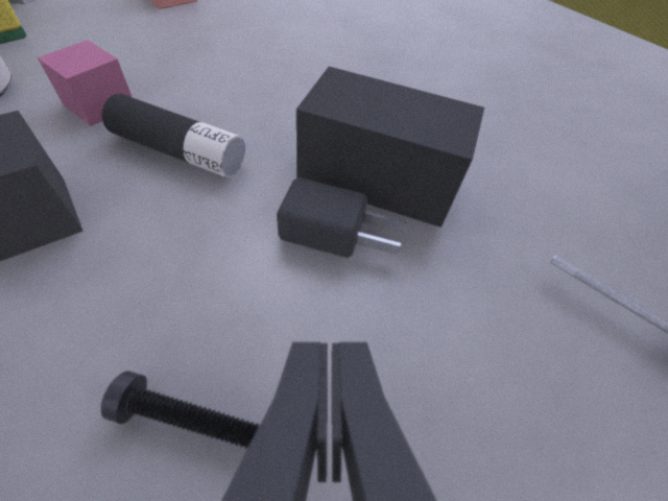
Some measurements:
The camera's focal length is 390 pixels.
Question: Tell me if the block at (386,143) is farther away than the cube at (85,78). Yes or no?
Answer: no

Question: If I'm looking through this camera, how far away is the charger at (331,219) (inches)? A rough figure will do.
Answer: approx. 6 in

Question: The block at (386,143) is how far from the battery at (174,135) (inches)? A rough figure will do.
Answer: approx. 4 in

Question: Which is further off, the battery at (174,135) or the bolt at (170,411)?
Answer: the battery

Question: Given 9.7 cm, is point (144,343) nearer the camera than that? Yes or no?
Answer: no

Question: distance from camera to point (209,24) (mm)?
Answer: approx. 287 mm

